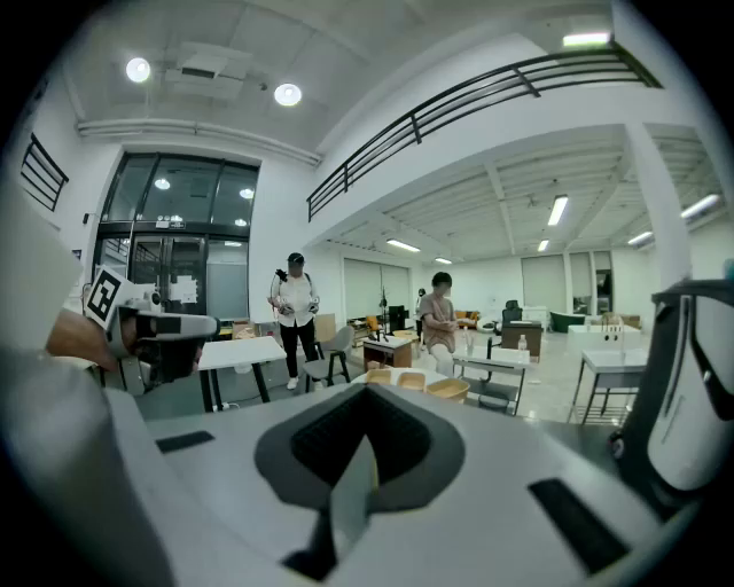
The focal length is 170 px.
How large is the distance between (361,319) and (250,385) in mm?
3640

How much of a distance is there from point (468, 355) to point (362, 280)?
13.671 feet

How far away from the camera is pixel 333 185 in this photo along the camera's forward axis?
126.86 inches

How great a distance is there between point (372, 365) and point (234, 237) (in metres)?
3.856

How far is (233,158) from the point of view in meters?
2.831

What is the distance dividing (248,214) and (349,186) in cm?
248.4

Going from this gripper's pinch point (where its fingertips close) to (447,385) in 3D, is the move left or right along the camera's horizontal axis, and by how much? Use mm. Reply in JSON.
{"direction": "right", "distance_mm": 352}

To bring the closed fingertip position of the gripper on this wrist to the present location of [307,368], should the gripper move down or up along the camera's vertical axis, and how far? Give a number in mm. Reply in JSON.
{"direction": "down", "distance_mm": 635}

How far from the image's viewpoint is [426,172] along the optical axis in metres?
1.567

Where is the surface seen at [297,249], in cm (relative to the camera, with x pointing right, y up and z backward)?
(-169.5, 111.8, -387.1)

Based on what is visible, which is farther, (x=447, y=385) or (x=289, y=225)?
(x=289, y=225)

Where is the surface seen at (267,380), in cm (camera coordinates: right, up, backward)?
(-142.5, -118.2, -210.1)

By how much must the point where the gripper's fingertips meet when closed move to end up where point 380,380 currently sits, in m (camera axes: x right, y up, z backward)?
(0.062, -0.354, -0.685)

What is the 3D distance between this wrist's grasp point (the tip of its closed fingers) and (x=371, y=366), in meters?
2.839

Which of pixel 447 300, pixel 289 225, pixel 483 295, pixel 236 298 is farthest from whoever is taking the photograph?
pixel 483 295

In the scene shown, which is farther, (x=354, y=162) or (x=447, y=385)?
(x=354, y=162)

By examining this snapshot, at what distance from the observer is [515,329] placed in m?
2.708

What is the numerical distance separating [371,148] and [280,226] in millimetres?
2545

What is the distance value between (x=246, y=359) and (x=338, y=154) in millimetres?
4246

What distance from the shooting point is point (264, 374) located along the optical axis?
7.508 ft

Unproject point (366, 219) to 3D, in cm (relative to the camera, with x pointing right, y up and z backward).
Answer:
(-4.3, 133.5, -285.9)

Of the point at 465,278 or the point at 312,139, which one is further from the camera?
the point at 465,278

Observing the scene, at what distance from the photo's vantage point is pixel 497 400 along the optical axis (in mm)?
1123

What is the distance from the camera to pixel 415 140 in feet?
5.850

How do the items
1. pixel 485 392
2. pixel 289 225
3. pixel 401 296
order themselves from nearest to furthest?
pixel 485 392
pixel 289 225
pixel 401 296

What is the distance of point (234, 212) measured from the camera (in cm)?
310.6

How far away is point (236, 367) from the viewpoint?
2.179m
